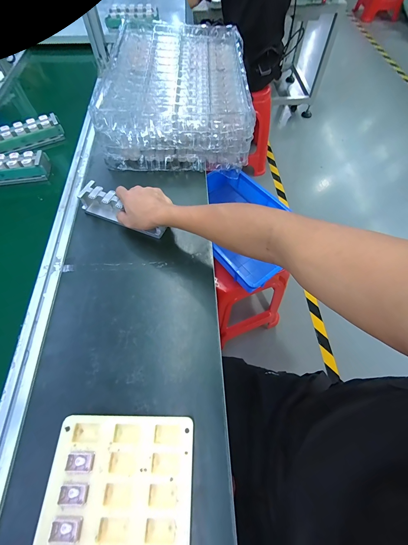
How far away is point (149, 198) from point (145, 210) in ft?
0.10

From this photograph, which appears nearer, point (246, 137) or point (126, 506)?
point (126, 506)

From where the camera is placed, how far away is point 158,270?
0.49 metres

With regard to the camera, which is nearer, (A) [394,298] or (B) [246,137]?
(A) [394,298]

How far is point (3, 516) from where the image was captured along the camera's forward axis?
12.52 inches

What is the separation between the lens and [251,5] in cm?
100.5

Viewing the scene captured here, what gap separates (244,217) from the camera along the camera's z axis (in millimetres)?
341

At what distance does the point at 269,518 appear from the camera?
374 millimetres

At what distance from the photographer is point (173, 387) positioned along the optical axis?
0.39 m

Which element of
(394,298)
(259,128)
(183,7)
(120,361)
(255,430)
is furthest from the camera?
(259,128)

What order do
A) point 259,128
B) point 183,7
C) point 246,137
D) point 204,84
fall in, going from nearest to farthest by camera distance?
point 246,137 → point 204,84 → point 183,7 → point 259,128

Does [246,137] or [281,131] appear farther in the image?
[281,131]

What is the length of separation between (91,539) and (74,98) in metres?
1.83

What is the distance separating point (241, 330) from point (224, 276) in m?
0.35

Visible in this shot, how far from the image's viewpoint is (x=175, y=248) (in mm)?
523

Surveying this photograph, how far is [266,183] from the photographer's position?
1.68 metres

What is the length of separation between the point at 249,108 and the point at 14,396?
0.71 meters

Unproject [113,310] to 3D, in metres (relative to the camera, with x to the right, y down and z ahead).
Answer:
(-0.163, 0.067, 0.452)

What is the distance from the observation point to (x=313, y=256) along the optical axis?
0.25 m

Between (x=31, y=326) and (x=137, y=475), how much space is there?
0.30 meters

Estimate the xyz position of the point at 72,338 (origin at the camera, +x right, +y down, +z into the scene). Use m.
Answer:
(-0.223, 0.112, 0.427)

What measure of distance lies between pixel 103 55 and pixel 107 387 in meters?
1.02

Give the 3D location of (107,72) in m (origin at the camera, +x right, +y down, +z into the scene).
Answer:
(-0.249, -0.517, 0.651)
